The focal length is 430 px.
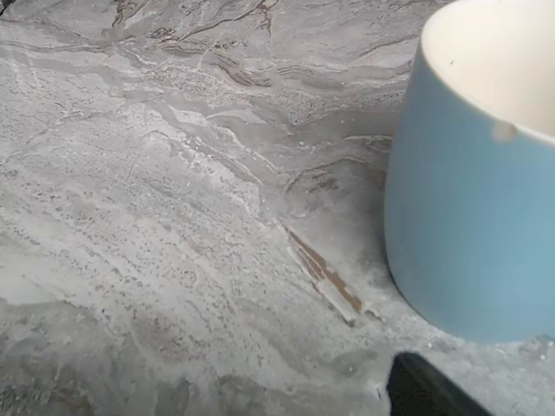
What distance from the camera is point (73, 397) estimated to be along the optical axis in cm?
16.7

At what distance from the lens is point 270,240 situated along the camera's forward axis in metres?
0.220

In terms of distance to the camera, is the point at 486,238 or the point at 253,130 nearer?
the point at 486,238

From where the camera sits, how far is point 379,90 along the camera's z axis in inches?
11.87

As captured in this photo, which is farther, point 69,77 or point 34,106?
point 69,77

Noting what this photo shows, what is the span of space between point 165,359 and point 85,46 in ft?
0.845

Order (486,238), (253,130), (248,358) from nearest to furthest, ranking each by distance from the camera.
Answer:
1. (486,238)
2. (248,358)
3. (253,130)

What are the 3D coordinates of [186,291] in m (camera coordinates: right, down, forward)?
(-0.043, 0.034, 0.199)

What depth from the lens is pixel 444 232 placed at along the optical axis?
160 mm

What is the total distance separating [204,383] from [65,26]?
0.314 m

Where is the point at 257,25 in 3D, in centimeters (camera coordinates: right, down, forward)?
(-1.8, -14.6, 35.2)

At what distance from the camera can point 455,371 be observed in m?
0.191

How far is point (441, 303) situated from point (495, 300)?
0.83 inches

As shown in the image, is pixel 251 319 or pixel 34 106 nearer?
pixel 251 319

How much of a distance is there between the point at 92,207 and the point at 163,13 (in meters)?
0.216

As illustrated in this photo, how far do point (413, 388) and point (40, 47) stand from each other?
35.4 centimetres

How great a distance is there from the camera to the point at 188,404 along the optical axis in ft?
0.563

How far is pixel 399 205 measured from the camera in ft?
0.574

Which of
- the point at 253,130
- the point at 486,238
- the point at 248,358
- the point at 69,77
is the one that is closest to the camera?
the point at 486,238

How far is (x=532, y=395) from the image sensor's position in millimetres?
189

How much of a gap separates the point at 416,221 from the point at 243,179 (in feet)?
0.335

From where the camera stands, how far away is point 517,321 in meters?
0.179

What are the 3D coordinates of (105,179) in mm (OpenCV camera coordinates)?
(-100, -15, 235)
